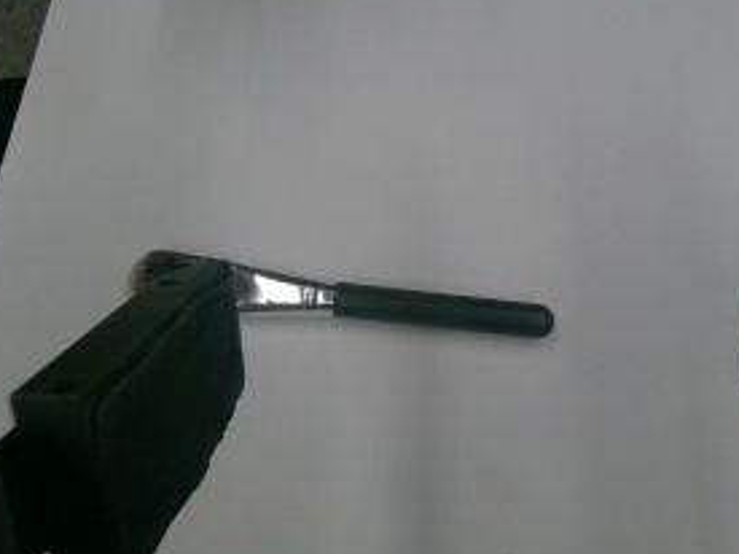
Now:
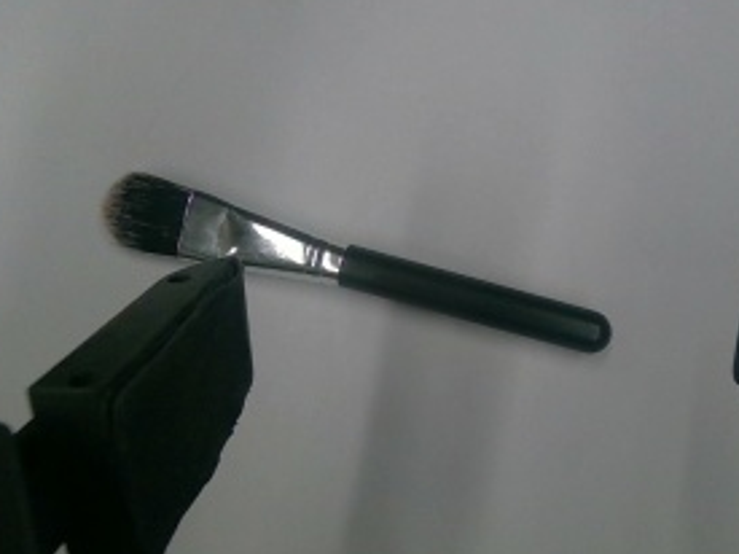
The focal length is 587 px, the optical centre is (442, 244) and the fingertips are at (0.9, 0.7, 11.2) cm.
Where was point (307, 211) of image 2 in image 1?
[299, 262]
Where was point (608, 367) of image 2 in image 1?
[557, 350]
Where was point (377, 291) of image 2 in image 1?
[366, 315]
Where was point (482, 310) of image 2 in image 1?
[450, 316]
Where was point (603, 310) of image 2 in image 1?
[546, 302]
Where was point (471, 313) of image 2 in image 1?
[442, 320]
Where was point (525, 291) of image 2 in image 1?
[482, 297]
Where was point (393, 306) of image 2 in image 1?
[379, 328]
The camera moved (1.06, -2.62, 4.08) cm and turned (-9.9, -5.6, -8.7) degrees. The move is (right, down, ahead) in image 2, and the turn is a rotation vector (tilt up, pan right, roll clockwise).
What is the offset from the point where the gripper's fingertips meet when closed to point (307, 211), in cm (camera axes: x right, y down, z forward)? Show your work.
Same point in image 1: (299, 262)
Lens distortion: small
With the camera's turn undone = (299, 262) rotated by (9.9, 5.6, 8.7) degrees = (364, 143)
Disparity in y = 143 − 211 = -68 px
Pixels from centre = 143 − 244 = -101 px
Depth = (focal length × move down − pixels from centre × move ahead) ÷ disparity = (587 × (-2.62) − (-101) × 4.08) ÷ (-68) = (-1537.94 − (-412.08)) ÷ (-68) = -1125.86 ÷ (-68) = 16.6 cm
Right of the camera = (x − centre x) × depth ÷ focal length = (307 − 442) × 16.6 ÷ 587 = -3.8 cm
Down from the camera = (y − centre y) × depth ÷ focal length = (211 − 244) × 16.6 ÷ 587 = -0.9 cm
From the fingertips = (right, down, depth) − fingertips = (-3.8, -0.9, 16.6) − (0.9, 0.7, 11.2) = (-4.7, -1.6, 5.4) cm
Between the fingers? no
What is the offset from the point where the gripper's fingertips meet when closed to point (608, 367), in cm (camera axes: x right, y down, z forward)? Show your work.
Same point in image 1: (557, 350)
Lens distortion: small
With the camera's turn undone = (557, 350) rotated by (9.9, 5.6, 8.7) degrees = (605, 270)
Disparity in y = 270 − 367 = -97 px
Pixels from centre = 270 − 244 = 26 px
Depth = (focal length × move down − pixels from centre × move ahead) ÷ disparity = (587 × (-2.62) − 26 × 4.08) ÷ (-97) = (-1537.94 − 106.08) ÷ (-97) = -1644.02 ÷ (-97) = 16.9 cm
Right of the camera = (x − centre x) × depth ÷ focal length = (608 − 442) × 16.9 ÷ 587 = 4.8 cm
Down from the camera = (y − centre y) × depth ÷ focal length = (367 − 244) × 16.9 ÷ 587 = 3.5 cm
From the fingertips = (right, down, depth) − fingertips = (4.8, 3.5, 16.9) − (0.9, 0.7, 11.2) = (3.9, 2.8, 5.7) cm
Between the fingers? no
